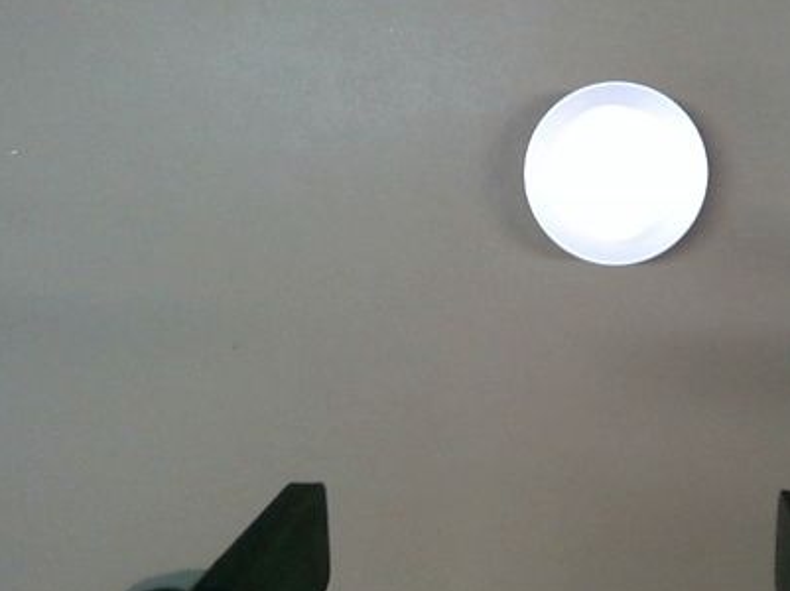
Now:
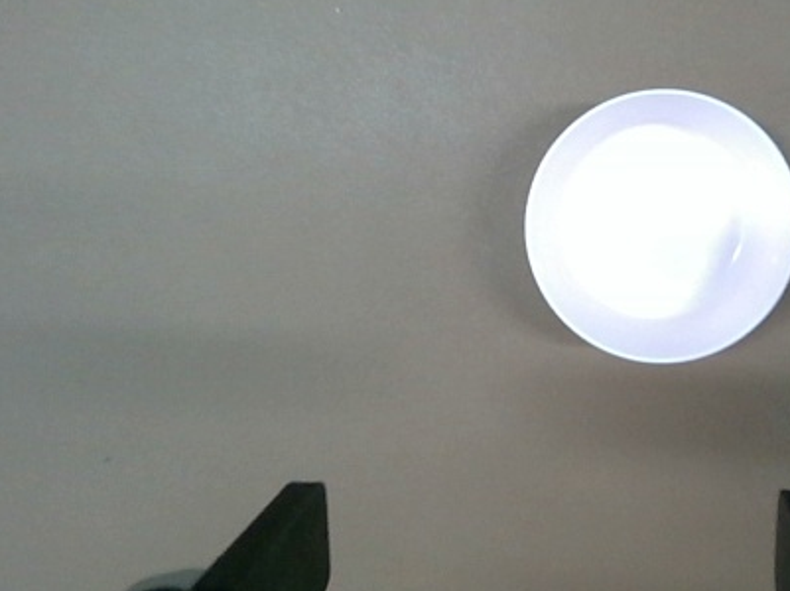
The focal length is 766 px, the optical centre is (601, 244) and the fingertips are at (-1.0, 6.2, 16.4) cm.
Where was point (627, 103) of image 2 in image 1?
[593, 91]
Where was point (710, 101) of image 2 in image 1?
[650, 91]
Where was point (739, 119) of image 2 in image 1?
[671, 105]
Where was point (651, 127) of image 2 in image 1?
[611, 106]
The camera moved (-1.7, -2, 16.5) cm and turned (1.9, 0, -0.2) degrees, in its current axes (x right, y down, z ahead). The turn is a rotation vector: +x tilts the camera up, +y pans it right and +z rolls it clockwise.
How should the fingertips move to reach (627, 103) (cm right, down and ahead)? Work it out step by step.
Same point in image 1: (593, 91)
Lens distortion: small
Corrected for the turn = (593, 91) rotated by (-1.9, 0, 0.2) degrees = (594, 117)
Shift in x = 594 - 627 = -33 px
Pixels from centre = 594 - 601 = -7 px
Depth = (focal length * move right - pixels from centre * move ahead) / shift = (766 * (-1.7) - (-7) * 16.5) / (-33) = (-1302.2 - (-115.5)) / (-33) = -1186.7 / (-33) = 36.0 cm
Right of the camera = (x - centre x) * depth / focal length = (627 - 601) * 36.0 / 766 = 1.2 cm
Down from the camera = (y - centre y) * depth / focal length = (103 - 244) * 36.0 / 766 = -6.6 cm
Offset = (right, down, depth) - fingertips = (1.2, -6.6, 36.0) - (-1.0, 6.2, 16.4) = (2.2, -12.8, 19.6) cm
Between the fingers? no
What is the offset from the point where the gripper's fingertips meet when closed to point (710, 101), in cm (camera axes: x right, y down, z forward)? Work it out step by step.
Same point in image 1: (650, 91)
Lens distortion: small
Corrected for the turn = (650, 91) rotated by (-1.9, 0, 0.2) degrees = (650, 117)
Shift in x = 650 - 710 = -60 px
Pixels from centre = 650 - 601 = 49 px
Depth = (focal length * move right - pixels from centre * move ahead) / shift = (766 * (-1.7) - 49 * 16.5) / (-60) = (-1302.2 - 808.5) / (-60) = -2110.7 / (-60) = 35.2 cm
Right of the camera = (x - centre x) * depth / focal length = (710 - 601) * 35.2 / 766 = 5.0 cm
Down from the camera = (y - centre y) * depth / focal length = (101 - 244) * 35.2 / 766 = -6.6 cm
Offset = (right, down, depth) - fingertips = (5.0, -6.6, 35.2) - (-1.0, 6.2, 16.4) = (6.0, -12.8, 18.8) cm
Between the fingers? no
